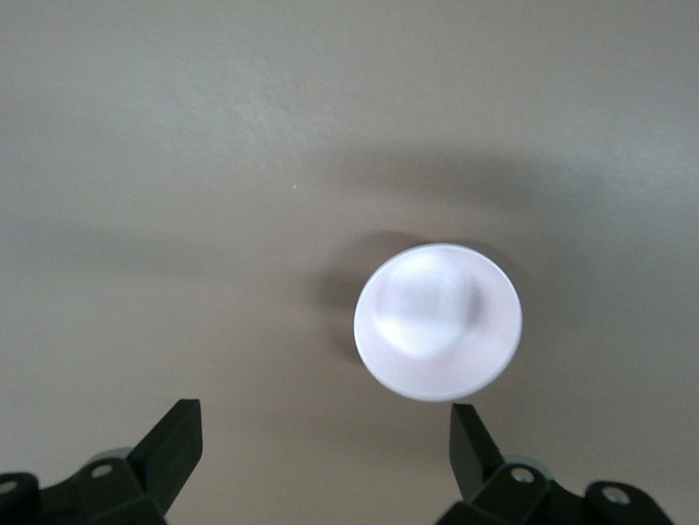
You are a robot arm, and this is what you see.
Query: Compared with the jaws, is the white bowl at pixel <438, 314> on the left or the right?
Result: right
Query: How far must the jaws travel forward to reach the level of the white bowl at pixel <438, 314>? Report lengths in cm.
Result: 18.2 centimetres
